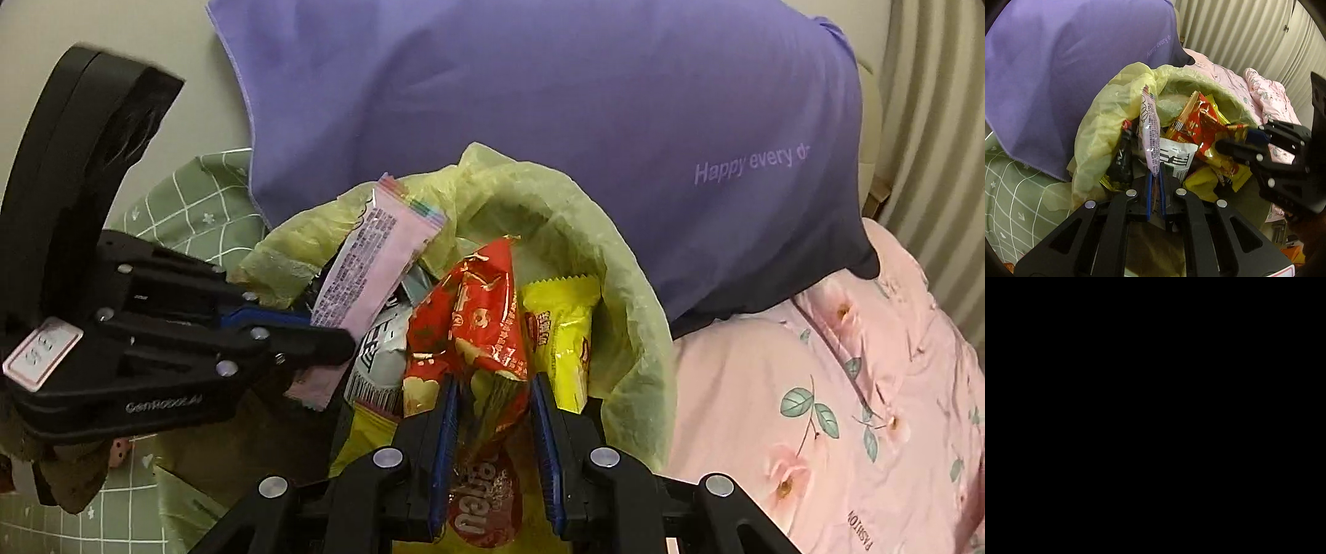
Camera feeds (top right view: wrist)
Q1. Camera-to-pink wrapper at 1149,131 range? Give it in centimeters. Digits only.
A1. 10

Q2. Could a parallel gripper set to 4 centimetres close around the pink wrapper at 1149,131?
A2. yes

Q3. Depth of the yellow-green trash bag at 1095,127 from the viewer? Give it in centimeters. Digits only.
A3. 9

